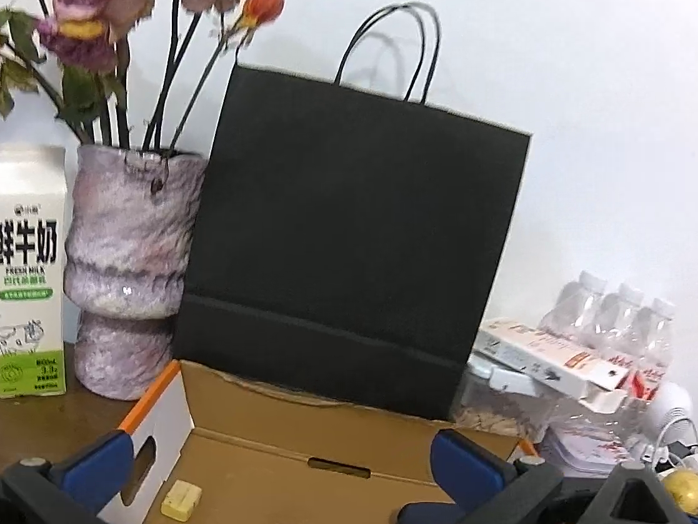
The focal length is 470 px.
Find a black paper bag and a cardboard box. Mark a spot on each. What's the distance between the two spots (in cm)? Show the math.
Black paper bag: pixel (352, 224), depth ≈ 36.6 cm
Cardboard box: pixel (300, 476), depth ≈ 39.5 cm
Difference across the image ≈ 21.7 cm
Depth difference = 39.5 − 36.6 = 2.9 cm
Straight-line distance = √(difference across the image² + depth difference²) = √(21.7² + 2.9²) = 21.9 cm
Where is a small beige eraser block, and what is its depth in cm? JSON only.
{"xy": [182, 498], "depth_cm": 32.5}
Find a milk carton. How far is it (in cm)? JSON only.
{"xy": [26, 194], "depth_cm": 34.1}
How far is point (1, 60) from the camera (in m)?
0.286
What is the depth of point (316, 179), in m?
0.360
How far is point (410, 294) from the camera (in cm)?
37.3
